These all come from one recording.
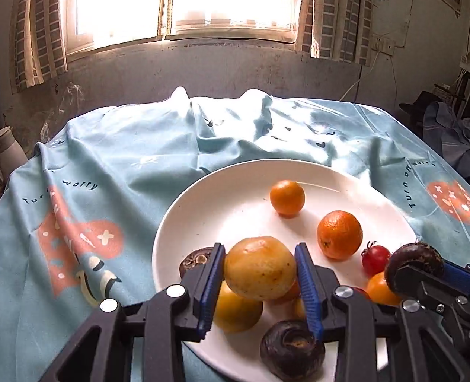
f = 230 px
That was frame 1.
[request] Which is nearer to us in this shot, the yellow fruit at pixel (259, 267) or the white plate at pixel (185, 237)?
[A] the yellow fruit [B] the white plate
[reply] [A] the yellow fruit
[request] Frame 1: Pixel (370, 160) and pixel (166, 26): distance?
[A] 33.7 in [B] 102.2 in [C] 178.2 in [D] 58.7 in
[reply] [A] 33.7 in
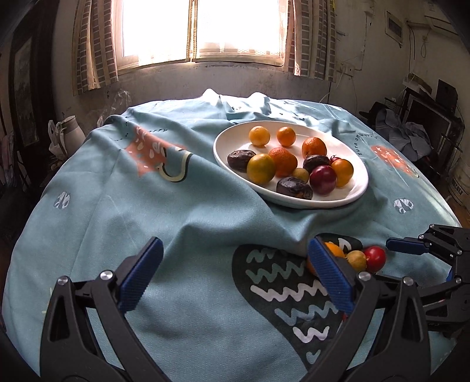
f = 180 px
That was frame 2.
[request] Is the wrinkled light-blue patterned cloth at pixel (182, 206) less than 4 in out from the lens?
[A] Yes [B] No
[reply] [B] No
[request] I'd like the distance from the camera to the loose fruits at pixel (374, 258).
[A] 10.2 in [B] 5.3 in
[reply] [B] 5.3 in
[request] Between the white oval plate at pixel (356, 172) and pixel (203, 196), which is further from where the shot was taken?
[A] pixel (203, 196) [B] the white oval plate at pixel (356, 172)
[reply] [B] the white oval plate at pixel (356, 172)
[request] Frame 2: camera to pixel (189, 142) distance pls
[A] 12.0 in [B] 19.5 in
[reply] [A] 12.0 in
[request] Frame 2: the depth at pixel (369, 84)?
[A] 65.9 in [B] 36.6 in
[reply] [B] 36.6 in
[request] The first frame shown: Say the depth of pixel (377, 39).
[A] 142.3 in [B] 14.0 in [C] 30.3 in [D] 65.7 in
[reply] [C] 30.3 in
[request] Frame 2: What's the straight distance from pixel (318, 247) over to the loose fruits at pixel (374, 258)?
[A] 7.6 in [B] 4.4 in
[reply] [B] 4.4 in
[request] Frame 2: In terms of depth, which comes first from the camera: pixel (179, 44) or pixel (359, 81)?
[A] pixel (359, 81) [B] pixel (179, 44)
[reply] [B] pixel (179, 44)
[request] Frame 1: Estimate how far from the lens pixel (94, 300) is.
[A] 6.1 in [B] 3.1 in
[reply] [A] 6.1 in
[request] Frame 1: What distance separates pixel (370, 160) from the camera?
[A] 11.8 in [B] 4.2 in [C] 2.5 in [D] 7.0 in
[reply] [A] 11.8 in
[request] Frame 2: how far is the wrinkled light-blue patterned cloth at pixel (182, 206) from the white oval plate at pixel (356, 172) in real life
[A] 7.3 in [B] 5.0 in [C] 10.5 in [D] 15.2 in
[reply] [C] 10.5 in
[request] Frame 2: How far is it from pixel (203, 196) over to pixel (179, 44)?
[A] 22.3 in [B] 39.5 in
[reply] [B] 39.5 in
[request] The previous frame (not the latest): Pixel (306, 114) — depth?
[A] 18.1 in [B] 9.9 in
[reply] [A] 18.1 in
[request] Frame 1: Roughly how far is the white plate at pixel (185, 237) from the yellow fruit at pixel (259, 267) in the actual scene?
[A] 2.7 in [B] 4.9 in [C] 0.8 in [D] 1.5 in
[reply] [B] 4.9 in
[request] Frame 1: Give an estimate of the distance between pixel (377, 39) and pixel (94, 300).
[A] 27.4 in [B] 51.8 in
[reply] [B] 51.8 in
